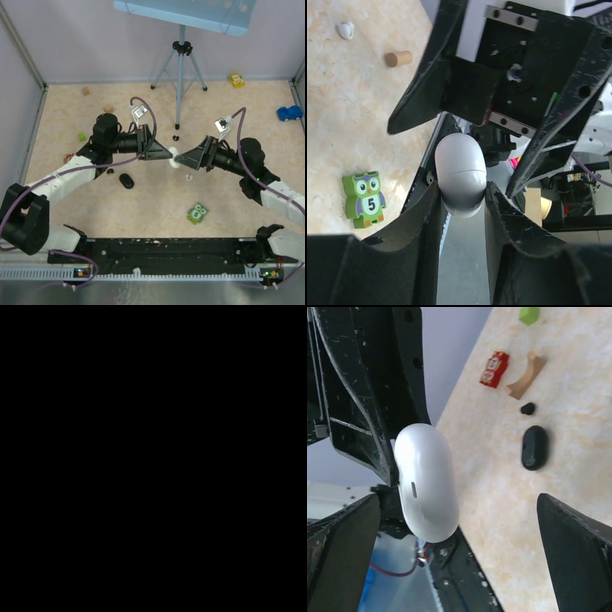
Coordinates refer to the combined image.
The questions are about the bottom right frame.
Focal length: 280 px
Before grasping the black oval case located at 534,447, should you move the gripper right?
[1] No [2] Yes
2
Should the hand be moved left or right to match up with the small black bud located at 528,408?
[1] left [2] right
2
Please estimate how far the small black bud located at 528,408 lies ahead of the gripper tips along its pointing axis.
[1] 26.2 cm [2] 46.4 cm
1
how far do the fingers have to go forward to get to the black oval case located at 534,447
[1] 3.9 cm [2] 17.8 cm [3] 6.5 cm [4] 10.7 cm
2
